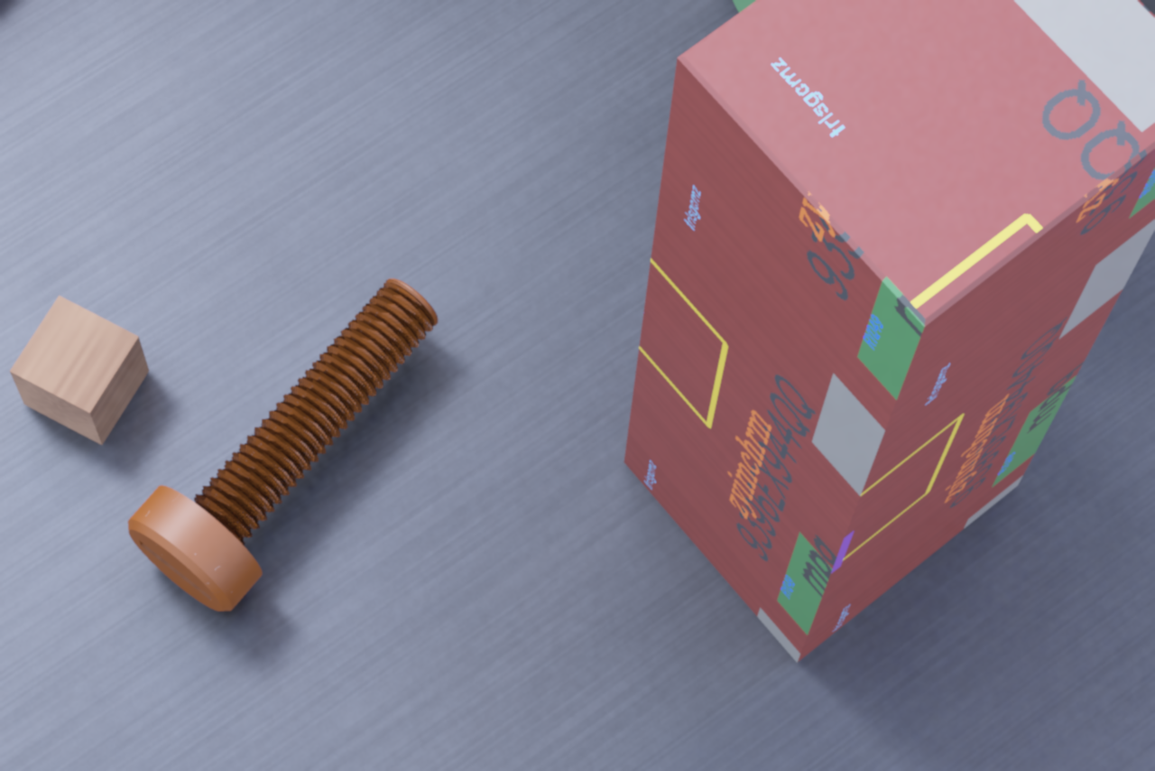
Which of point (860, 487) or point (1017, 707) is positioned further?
point (1017, 707)

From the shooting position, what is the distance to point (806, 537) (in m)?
0.567

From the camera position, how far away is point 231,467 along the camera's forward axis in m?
0.625

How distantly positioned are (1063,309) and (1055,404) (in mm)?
82

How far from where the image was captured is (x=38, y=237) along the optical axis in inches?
26.18

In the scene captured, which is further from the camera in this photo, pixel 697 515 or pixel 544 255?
pixel 544 255

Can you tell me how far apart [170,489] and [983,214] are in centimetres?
23.0

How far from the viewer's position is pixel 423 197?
67.2cm

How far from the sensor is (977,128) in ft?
1.503

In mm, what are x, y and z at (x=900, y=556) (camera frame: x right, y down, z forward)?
(71, 37, 613)

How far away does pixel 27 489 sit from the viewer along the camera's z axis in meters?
0.642

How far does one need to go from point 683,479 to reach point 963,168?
17.4 centimetres

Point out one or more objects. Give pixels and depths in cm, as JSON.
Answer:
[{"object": "bolt", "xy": [277, 453], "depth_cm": 62.4}, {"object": "block", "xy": [79, 369], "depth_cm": 63.1}]

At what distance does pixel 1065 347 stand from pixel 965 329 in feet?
0.274

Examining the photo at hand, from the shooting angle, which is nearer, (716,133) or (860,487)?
(716,133)

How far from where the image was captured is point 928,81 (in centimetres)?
46.1

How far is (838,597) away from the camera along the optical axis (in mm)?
599

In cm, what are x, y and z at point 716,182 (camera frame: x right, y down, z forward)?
(2.4, -3.5, 48.4)
